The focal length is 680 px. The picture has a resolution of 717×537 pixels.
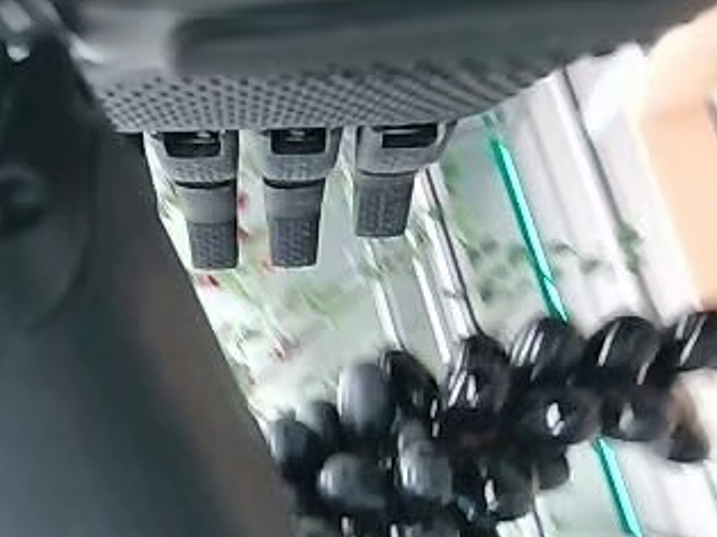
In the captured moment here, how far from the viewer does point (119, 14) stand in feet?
0.172

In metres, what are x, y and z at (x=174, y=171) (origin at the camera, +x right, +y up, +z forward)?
(-0.041, 0.022, 0.148)

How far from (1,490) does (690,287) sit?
2.188 ft

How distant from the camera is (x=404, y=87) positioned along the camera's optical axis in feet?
0.276

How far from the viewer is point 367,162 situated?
148mm

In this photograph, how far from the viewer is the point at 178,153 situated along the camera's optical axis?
0.142 meters

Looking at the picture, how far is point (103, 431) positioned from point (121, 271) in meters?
0.015

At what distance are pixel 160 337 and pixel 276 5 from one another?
30 mm

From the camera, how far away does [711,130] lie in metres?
0.667

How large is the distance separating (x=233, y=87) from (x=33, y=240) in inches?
1.60

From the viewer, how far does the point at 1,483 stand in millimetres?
54

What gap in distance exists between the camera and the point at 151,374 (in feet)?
0.196

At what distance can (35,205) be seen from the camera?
0.050m

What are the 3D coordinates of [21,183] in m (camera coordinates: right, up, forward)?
(-0.026, 0.007, 0.049)

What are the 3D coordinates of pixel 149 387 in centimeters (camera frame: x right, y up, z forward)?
(-1.9, -1.1, 5.9)

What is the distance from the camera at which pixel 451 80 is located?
0.080m

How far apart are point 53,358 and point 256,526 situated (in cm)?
3.2
